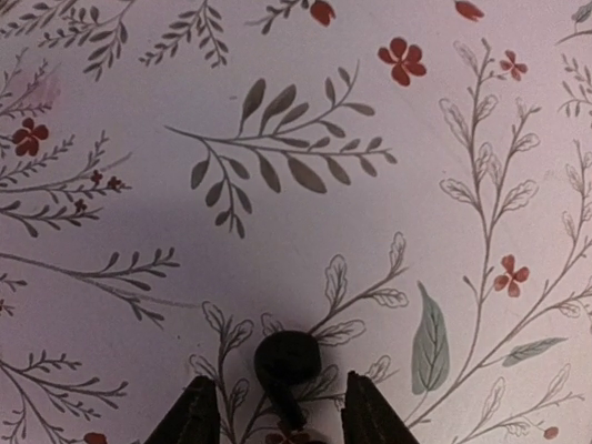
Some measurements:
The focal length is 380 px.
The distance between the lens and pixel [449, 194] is 11.1 centimetres.
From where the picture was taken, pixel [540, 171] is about 11.4 centimetres away.
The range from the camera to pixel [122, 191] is 10.5 centimetres.
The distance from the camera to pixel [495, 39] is 11.6 centimetres.
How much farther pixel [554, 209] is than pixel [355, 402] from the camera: 2.2 centimetres.
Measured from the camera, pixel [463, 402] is 10.7 centimetres away.
